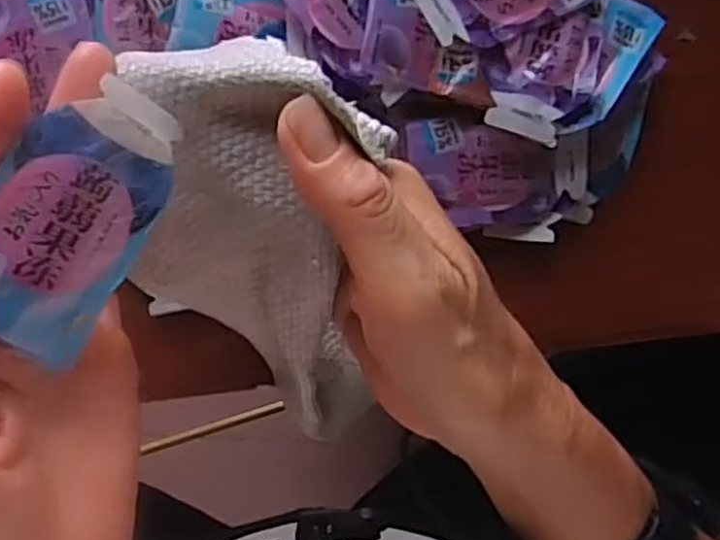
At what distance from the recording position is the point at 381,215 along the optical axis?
0.636ft

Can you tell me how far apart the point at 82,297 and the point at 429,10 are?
0.182 m

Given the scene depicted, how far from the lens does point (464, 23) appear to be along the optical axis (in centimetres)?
30.6

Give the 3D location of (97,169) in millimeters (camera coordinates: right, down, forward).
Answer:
(-71, -27, 194)

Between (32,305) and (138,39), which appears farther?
(138,39)

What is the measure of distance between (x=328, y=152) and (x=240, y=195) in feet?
0.116

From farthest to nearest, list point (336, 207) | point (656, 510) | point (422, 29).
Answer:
point (422, 29) > point (656, 510) > point (336, 207)

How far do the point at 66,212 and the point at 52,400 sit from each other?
5.9 centimetres

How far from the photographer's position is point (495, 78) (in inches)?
12.26

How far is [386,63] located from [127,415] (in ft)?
0.543

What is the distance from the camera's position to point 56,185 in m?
0.190

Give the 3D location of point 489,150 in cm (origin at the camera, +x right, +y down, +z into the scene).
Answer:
(5.2, -5.0, 31.9)

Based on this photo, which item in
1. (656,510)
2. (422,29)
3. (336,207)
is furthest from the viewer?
(422,29)

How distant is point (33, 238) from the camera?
0.192 m

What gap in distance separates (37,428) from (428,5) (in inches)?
8.48

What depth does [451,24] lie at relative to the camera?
0.304m

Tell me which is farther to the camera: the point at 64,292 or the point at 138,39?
the point at 138,39

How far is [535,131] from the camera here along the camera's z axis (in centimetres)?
31.2

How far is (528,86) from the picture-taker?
31.2cm

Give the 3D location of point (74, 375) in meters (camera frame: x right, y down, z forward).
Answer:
(-0.087, 0.032, 0.221)

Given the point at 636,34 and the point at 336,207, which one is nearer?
the point at 336,207

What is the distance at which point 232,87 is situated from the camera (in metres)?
0.196
